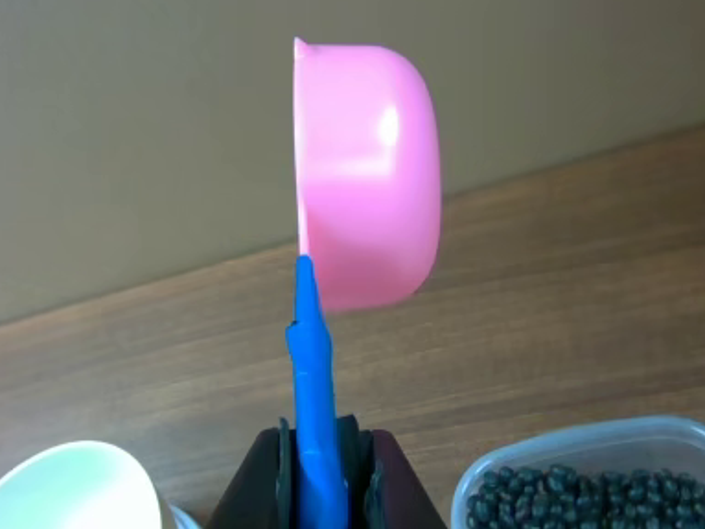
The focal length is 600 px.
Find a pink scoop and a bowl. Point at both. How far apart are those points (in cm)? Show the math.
Pink scoop: at (367, 139), depth: about 12.8 cm
Bowl: at (650, 443), depth: about 33.7 cm
Offset across the image: about 22.2 cm
Depth offset = 33.7 - 12.8 = 20.9 cm
Distance = sqrt(offset across the image^2 + depth offset^2) = sqrt(22.2^2 + 20.9^2) = 30.5 cm
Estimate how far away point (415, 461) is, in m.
0.44
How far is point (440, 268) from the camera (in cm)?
54.5
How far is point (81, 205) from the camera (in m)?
0.58
